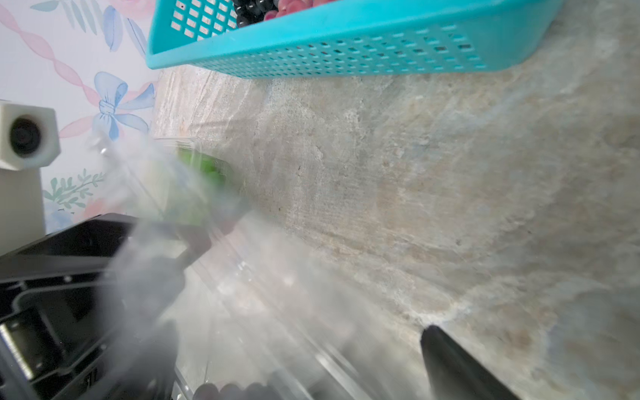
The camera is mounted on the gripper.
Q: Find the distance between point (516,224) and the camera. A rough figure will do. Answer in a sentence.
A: Point (516,224) lies at roughly 15 cm from the camera.
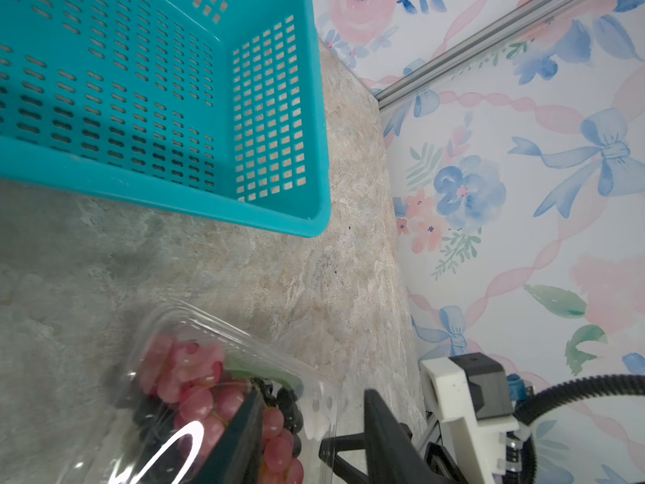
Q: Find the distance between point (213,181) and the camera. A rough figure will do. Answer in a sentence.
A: Point (213,181) lies at roughly 26 cm from the camera.
